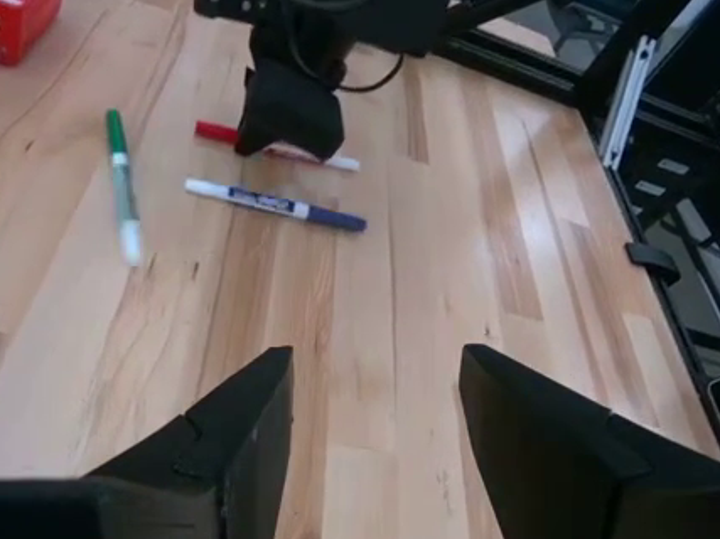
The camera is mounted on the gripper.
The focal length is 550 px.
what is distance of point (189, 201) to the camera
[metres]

Roughly 0.378 m.

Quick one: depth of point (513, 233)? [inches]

It's roughly 19.6 in from the lens.

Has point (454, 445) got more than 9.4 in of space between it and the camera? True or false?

True.

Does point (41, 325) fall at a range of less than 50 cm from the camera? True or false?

True.

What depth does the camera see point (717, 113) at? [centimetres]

77.9 cm, roughly.

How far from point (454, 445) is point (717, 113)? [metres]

About 0.699 m apart.

